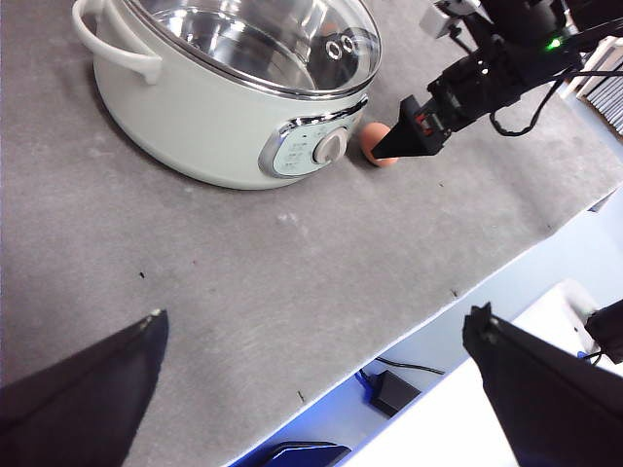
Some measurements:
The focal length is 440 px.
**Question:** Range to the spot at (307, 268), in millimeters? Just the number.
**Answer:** 423

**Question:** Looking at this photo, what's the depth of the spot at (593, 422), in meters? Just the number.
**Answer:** 0.082

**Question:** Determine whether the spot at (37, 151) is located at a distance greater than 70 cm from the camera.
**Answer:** no

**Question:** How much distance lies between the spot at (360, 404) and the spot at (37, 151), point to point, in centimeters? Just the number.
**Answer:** 109.0

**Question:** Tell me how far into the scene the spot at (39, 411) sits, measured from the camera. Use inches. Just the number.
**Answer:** 3.1

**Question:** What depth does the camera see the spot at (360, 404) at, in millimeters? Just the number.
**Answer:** 1245

